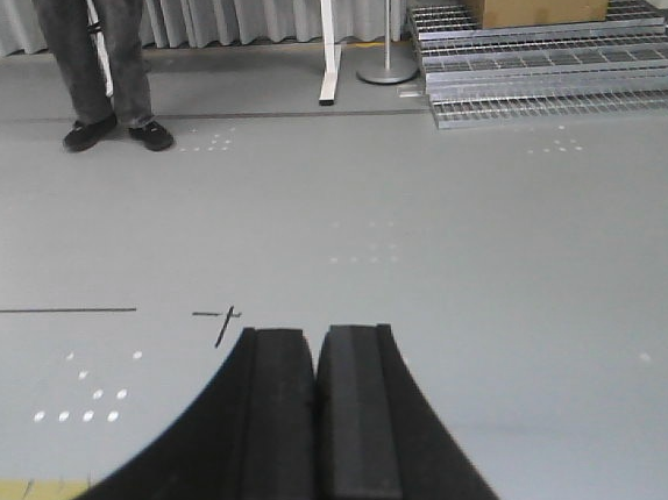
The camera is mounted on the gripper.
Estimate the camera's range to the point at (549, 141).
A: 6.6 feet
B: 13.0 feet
A
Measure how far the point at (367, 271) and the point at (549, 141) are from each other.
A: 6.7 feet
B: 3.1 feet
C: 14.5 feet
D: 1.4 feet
B
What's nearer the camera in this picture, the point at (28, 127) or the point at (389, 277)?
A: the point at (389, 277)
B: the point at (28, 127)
A
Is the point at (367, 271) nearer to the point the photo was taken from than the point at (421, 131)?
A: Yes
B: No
A
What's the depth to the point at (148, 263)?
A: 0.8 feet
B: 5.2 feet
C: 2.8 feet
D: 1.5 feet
B
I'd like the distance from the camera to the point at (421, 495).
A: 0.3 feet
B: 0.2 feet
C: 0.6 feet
A
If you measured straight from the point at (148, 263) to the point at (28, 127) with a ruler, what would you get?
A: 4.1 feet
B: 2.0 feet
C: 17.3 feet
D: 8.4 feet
A
